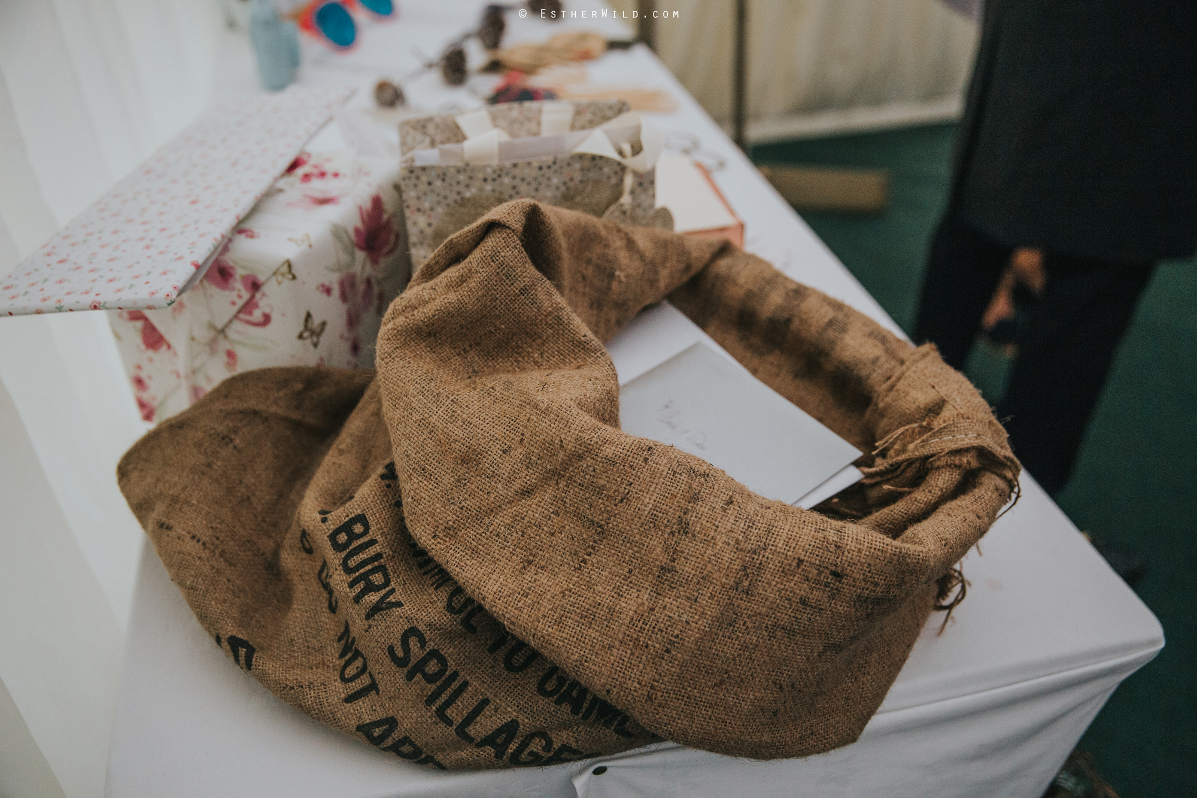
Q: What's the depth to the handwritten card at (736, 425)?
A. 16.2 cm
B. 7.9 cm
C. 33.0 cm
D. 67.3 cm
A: D
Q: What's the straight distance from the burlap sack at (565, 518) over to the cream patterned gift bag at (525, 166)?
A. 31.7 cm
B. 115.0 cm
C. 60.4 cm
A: A
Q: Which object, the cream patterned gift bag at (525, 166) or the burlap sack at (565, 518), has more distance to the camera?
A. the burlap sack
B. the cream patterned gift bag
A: B
